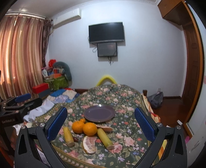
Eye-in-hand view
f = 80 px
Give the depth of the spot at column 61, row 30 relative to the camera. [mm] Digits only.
1570
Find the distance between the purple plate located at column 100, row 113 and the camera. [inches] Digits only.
18.8
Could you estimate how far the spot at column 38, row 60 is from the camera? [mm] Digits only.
1438
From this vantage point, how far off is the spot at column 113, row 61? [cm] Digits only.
157.4
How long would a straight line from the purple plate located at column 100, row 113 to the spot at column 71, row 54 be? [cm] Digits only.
169.1
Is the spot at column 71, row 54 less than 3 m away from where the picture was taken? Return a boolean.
True
